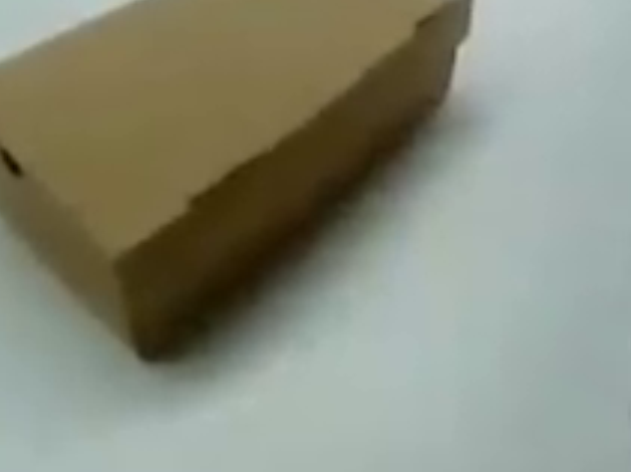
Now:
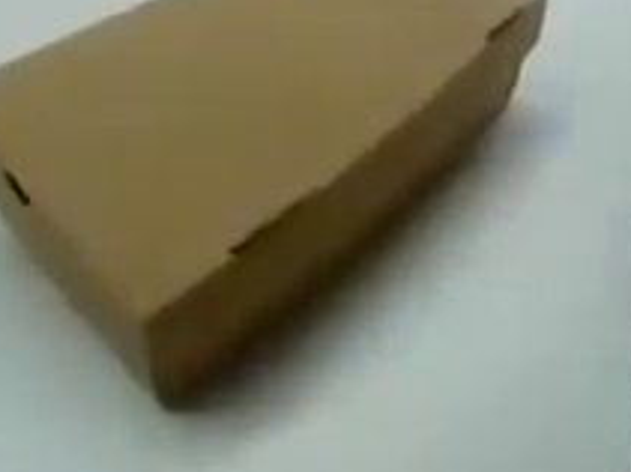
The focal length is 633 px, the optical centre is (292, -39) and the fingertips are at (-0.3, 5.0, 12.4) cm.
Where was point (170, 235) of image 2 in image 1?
[141, 191]
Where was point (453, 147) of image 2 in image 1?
[397, 125]
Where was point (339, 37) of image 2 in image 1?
[284, 31]
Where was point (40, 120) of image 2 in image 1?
[31, 103]
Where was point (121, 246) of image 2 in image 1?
[99, 201]
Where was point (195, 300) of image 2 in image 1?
[163, 245]
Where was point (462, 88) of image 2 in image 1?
[394, 71]
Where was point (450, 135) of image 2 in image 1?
[391, 114]
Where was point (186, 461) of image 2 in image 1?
[163, 404]
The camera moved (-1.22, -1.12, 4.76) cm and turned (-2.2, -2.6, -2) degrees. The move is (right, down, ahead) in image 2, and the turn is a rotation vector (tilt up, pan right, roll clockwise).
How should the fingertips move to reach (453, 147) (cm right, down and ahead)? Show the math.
Same point in image 1: (397, 125)
Lens distortion: large, but it mostly cancels out here
With the camera's turn undone = (397, 125) rotated by (2.2, 2.6, 2) degrees = (420, 105)
Parallax in y = 105 - 147 = -42 px
Pixels from centre = 105 - (-39) = 144 px
Depth = (focal length * move down - pixels from centre * move ahead) / parallax = (633 * (-1.12) - 144 * 4.76) / (-42) = (-708.96 - 685.44) / (-42) = -1394.4 / (-42) = 33.2 cm
Right of the camera: about 8.9 cm
Down from the camera: about 10.3 cm
From the fingertips = (right, down, depth) - fingertips = (8.9, 10.3, 33.2) - (-0.3, 5.0, 12.4) = (9.2, 5.3, 20.8) cm
Is that point where the fingertips would close? no
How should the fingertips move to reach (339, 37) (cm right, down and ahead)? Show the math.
Same point in image 1: (284, 31)
Lens distortion: small
With the camera's turn undone = (284, 31) rotated by (2.2, 2.6, 2) degrees = (311, 7)
Parallax in y = 7 - 37 = -30 px
Pixels from centre = 7 - (-39) = 46 px
Depth = (focal length * move down - pixels from centre * move ahead) / parallax = (633 * (-1.12) - 46 * 4.76) / (-30) = (-708.96 - 218.96) / (-30) = -927.92 / (-30) = 30.9 cm
Right of the camera = (x - centre x) * depth / focal length = (339 - 292) * 30.9 / 633 = 2.3 cm
Down from the camera = (y - centre y) * depth / focal length = (37 - (-39)) * 30.9 / 633 = 3.7 cm
From the fingertips = (right, down, depth) - fingertips = (2.3, 3.7, 30.9) - (-0.3, 5.0, 12.4) = (2.6, -1.3, 18.5) cm
Is that point where the fingertips would close? no
